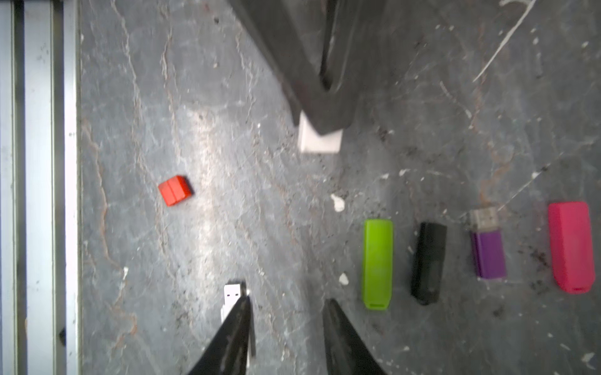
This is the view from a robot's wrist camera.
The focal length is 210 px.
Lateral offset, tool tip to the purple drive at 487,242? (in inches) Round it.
right by 5 inches
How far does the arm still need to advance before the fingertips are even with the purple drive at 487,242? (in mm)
53 millimeters
